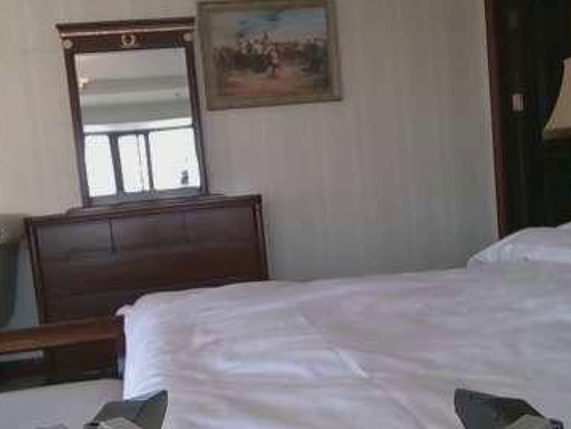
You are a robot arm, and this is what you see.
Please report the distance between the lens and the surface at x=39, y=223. 302.7 centimetres
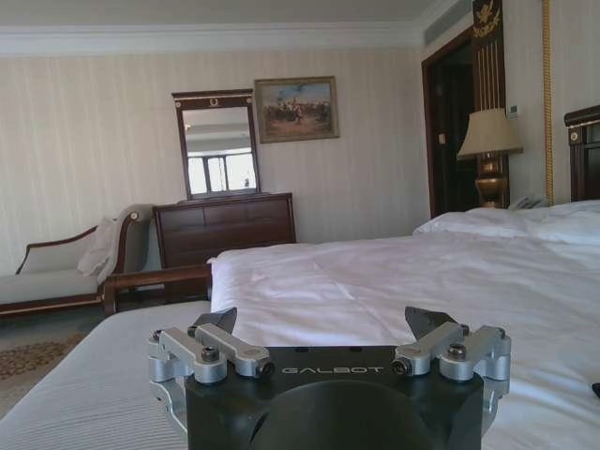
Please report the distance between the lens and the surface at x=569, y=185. 228.4 centimetres
